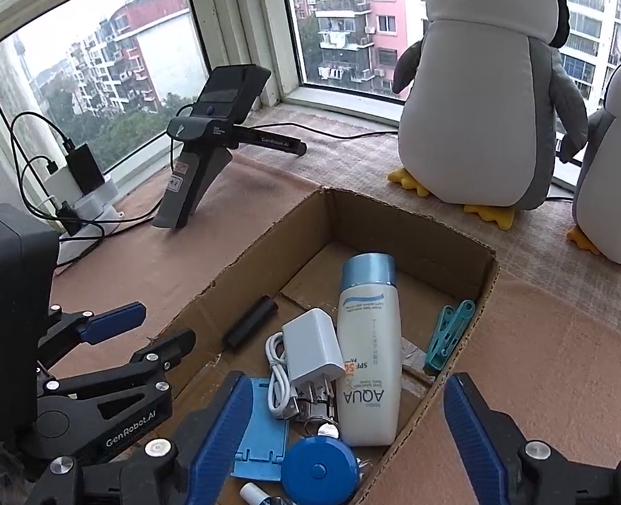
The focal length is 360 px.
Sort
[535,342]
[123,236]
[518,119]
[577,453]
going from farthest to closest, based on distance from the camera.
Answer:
[123,236], [518,119], [535,342], [577,453]

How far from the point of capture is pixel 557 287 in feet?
0.894

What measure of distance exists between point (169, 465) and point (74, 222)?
1.525 ft

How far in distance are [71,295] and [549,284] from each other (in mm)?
540

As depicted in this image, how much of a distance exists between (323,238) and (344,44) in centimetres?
37.0

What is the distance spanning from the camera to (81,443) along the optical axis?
10.8cm

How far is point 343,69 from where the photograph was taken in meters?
0.547

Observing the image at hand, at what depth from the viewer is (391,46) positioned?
0.458m

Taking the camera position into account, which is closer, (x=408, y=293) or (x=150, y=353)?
(x=150, y=353)

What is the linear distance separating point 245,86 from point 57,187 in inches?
11.50

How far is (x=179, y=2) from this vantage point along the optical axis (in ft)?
1.561

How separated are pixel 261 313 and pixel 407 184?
8.78 inches

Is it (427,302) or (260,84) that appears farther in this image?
(260,84)

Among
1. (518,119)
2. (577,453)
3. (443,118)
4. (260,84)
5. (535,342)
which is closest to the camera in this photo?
(577,453)

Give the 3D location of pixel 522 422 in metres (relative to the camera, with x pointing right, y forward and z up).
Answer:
(0.150, 0.201, -0.120)

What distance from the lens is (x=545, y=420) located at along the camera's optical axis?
0.196m

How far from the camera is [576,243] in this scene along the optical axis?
0.992 ft

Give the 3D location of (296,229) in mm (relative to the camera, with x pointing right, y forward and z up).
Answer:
(-12, 310, 20)

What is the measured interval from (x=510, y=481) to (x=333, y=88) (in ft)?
2.047

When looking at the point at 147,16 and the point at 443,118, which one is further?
the point at 147,16

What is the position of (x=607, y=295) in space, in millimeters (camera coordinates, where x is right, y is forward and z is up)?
(282, 252, -35)

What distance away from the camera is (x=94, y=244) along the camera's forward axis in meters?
0.436

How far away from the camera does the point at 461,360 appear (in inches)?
9.66
